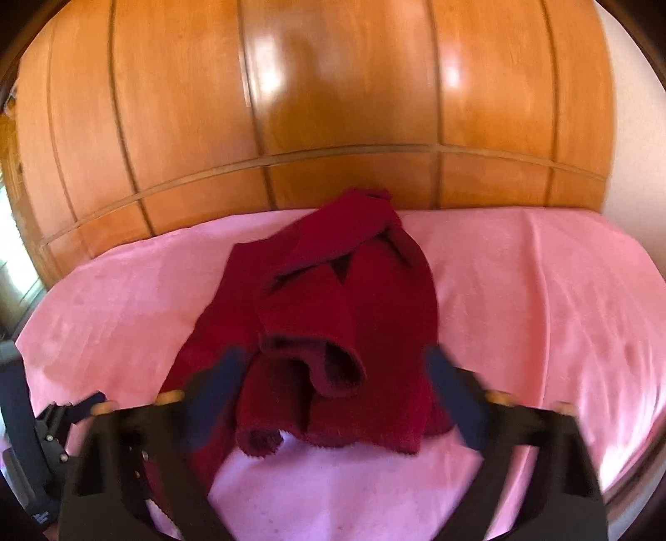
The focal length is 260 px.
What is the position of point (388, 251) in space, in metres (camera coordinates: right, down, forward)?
(0.081, -0.038, 0.358)

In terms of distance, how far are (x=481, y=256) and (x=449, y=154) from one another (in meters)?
0.292

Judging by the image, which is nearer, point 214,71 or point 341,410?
point 341,410

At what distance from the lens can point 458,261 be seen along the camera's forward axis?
352 millimetres

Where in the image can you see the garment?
(341, 316)

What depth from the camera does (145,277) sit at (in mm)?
423

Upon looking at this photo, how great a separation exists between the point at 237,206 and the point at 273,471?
0.604 m

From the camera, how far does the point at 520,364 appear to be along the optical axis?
212 mm

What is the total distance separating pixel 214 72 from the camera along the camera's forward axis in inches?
15.51

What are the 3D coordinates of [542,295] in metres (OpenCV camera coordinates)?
(0.302, 0.024, 0.274)

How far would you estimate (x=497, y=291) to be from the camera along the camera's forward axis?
29.6cm

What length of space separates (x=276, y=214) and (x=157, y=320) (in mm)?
348

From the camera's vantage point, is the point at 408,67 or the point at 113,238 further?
the point at 113,238

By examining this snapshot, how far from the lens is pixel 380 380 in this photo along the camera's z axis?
0.198 metres

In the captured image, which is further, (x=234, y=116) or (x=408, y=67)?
(x=234, y=116)

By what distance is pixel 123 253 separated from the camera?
53.7 cm

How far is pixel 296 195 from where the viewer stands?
0.592m

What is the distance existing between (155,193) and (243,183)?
11.14 inches
